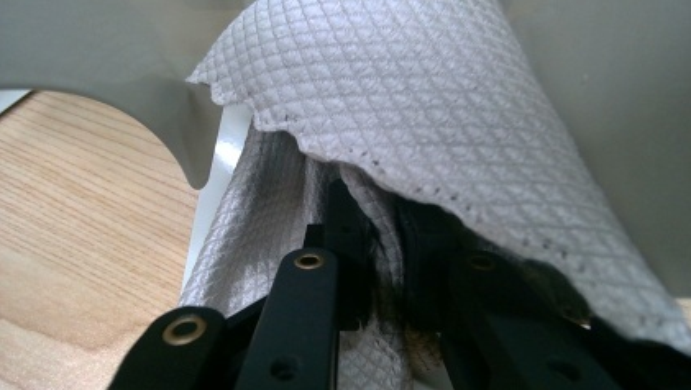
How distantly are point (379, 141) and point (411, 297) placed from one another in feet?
0.111

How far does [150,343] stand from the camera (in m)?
0.055

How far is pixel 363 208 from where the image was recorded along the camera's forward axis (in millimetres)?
85

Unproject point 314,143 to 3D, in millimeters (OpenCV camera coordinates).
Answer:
(-6, -11, 73)

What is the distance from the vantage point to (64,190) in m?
0.125

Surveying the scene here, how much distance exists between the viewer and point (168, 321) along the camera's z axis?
6.0 cm

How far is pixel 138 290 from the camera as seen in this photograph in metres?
0.110

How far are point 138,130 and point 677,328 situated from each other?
15.9cm

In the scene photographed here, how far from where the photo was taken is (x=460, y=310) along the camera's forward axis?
0.065 metres

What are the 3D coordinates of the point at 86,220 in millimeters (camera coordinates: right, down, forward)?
(-88, 9, 120)

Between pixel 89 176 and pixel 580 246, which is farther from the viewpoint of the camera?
pixel 89 176

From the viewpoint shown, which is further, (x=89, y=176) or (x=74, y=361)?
(x=89, y=176)

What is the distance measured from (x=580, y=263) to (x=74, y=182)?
0.152m

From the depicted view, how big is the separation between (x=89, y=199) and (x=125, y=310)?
4.3 cm

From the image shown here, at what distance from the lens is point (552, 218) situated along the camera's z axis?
0.063 meters

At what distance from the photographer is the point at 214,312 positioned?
2.44 inches

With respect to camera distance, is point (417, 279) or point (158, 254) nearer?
point (417, 279)

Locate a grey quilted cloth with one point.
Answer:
(425,113)
